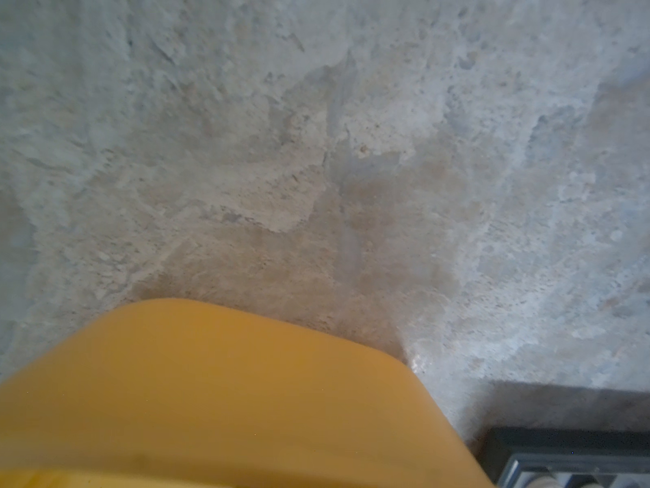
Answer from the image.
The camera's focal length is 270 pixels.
the surface at [545, 415] depth (inches) ... 5.5
the surface at [366, 213] distance to camera (inches) ... 3.9
viewer distance to the surface at [622, 449] (inches) ... 5.1
